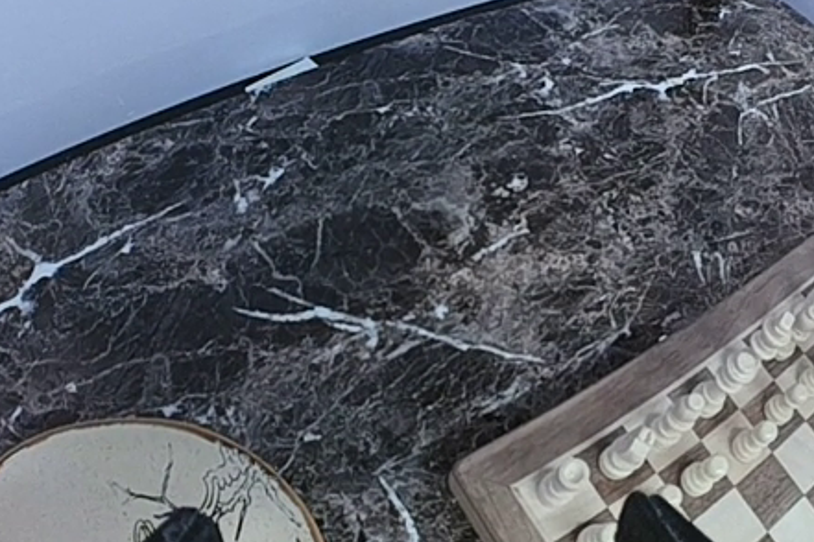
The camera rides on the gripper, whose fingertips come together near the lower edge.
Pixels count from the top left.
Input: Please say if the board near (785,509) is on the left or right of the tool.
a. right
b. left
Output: a
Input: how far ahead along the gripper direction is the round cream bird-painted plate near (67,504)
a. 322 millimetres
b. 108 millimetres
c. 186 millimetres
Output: b
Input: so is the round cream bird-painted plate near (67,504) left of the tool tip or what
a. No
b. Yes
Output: b
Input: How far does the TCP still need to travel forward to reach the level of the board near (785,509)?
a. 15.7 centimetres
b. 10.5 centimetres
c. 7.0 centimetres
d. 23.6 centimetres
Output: b
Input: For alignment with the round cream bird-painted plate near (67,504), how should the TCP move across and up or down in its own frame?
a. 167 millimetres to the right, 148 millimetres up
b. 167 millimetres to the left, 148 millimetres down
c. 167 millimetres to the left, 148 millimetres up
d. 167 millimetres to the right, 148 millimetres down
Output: b
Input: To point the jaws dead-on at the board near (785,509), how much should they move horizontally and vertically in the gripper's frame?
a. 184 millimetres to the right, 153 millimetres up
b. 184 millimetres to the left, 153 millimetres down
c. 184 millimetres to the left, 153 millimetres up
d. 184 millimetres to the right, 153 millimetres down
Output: d
